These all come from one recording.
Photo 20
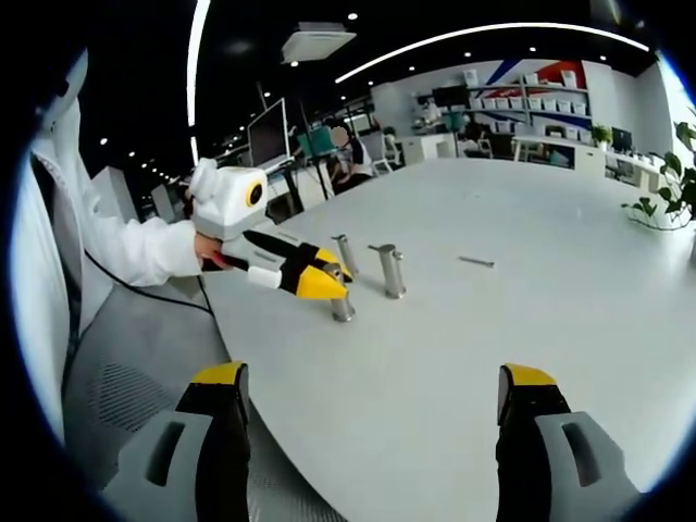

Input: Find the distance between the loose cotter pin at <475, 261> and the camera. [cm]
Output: 29.1
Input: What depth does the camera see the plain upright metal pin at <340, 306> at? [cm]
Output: 25.0
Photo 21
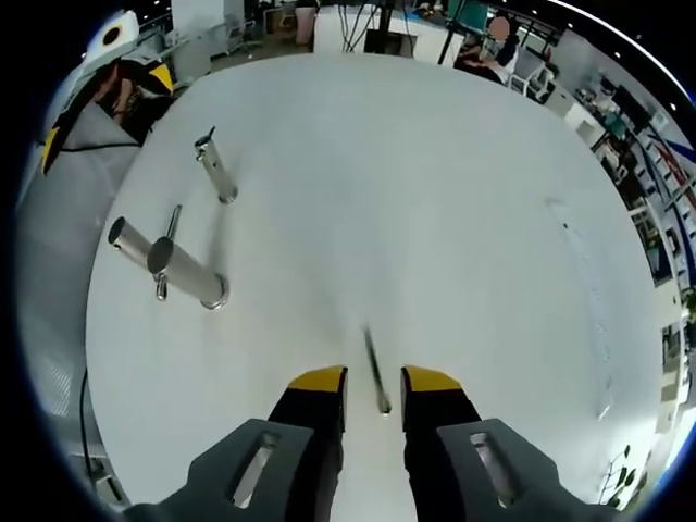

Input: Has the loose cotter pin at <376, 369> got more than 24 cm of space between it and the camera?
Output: Nope.
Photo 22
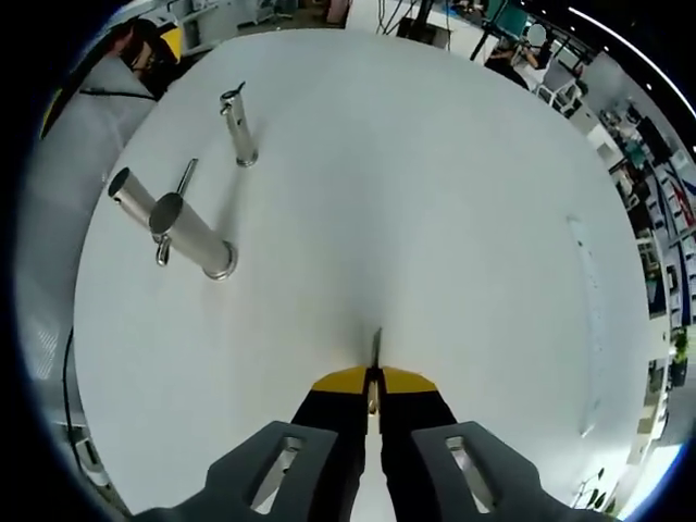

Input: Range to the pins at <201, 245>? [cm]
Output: 9.3
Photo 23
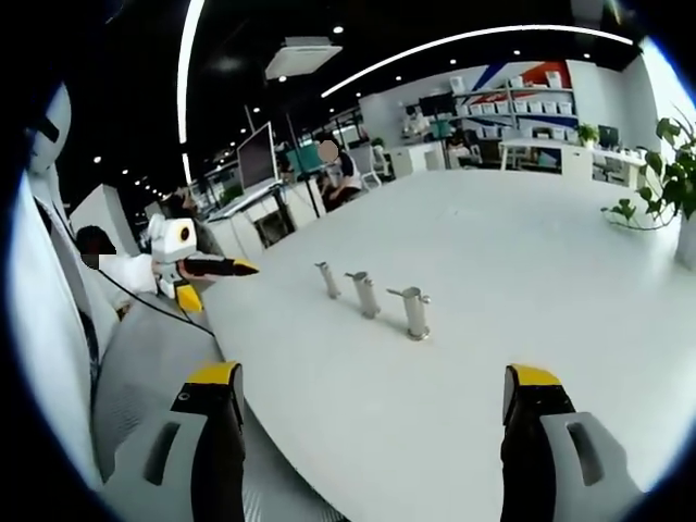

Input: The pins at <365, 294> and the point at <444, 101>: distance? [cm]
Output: 430.3
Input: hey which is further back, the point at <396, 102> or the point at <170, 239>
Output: point at <396, 102>
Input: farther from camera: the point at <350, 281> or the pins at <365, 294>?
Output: point at <350, 281>
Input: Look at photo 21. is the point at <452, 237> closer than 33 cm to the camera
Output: Yep.
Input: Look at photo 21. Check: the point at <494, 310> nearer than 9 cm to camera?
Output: Nope.
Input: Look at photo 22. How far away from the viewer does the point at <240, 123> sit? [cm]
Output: 11.5
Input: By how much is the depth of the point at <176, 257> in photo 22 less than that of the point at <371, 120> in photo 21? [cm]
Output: 11.1
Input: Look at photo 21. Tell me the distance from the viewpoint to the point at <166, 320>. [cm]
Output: 12.6
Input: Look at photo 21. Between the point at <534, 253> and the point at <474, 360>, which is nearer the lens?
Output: point at <474, 360>
